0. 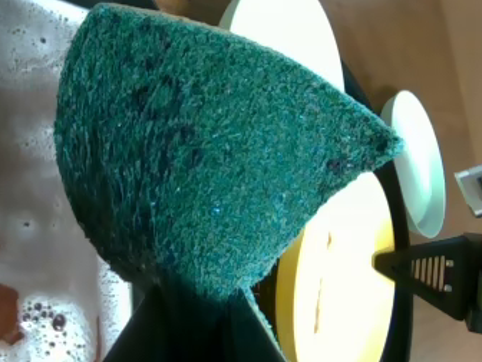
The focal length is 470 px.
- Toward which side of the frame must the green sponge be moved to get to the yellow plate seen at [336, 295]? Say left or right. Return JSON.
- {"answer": "right"}
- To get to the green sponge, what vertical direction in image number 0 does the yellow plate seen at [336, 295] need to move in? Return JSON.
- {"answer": "up"}
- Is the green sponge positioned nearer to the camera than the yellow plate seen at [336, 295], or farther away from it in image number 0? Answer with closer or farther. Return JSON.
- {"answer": "closer"}
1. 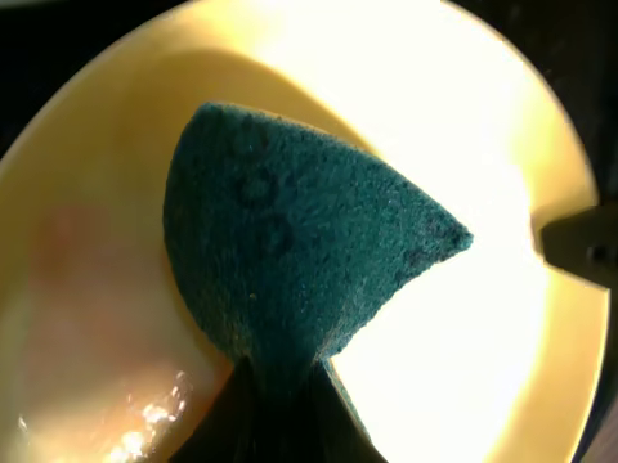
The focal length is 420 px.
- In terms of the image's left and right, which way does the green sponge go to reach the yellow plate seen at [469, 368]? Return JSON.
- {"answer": "right"}
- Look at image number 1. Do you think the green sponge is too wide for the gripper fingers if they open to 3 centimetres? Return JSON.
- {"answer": true}
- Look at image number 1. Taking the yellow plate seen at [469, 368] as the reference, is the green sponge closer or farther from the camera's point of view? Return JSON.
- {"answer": "closer"}
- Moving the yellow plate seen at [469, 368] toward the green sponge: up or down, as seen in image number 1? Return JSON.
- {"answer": "up"}
